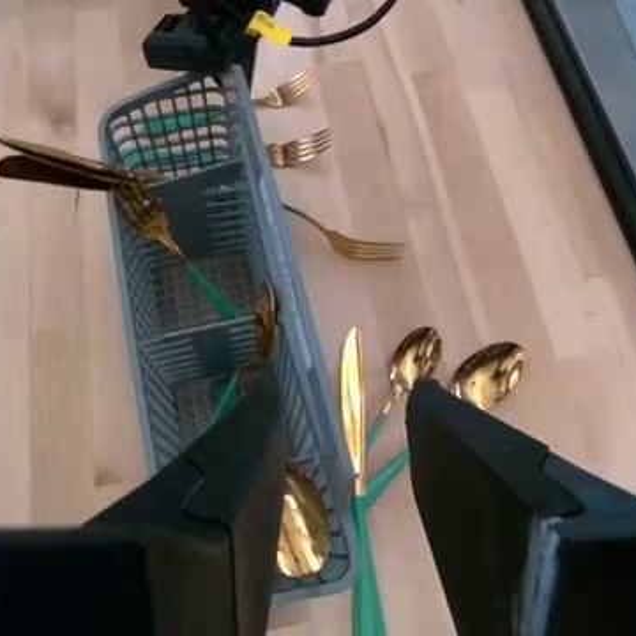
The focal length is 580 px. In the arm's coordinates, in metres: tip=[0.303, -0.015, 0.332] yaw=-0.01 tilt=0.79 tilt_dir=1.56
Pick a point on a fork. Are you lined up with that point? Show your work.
Fork: at (334, 239)
Where the gripper would land if lowered straight down: (307, 518)
Offset right in the picture ≈ 0.031 m
Offset up in the picture ≈ 0.240 m
Picture right, in the arm's axes = (cos(yaw), sin(yaw)) = (cos(-0.01), sin(-0.01)) = (1.000, -0.010)
Picture up, in the arm's axes = (-sin(yaw), cos(yaw)) = (0.010, 1.000)
Move = offset right × picture right + offset up × picture up = 0.031 × (1.000, -0.010) + 0.240 × (0.010, 1.000) = (0.033, 0.240) m
Target = tip + move = (0.303, -0.015) + (0.033, 0.240) = (0.336, 0.225) m
Length of the move = √(0.033² + 0.240²) = 0.242 m
Lined up (within 0.02 m)? 0.242 ≥ 0.02, so no
